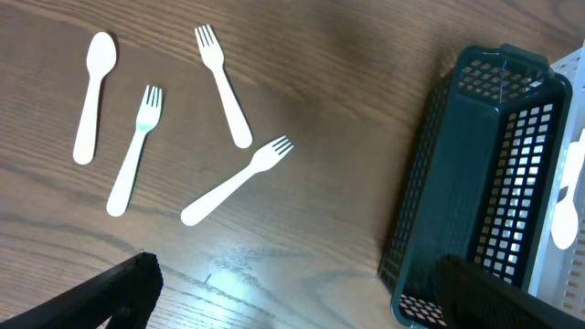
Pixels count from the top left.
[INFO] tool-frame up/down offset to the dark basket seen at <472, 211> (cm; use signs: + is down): 15
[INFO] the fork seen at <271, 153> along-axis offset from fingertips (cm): 26
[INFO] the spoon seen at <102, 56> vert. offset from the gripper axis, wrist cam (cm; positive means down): -3
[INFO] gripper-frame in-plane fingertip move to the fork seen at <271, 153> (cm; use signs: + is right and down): [-3, 8]
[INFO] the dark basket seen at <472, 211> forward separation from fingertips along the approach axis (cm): 24
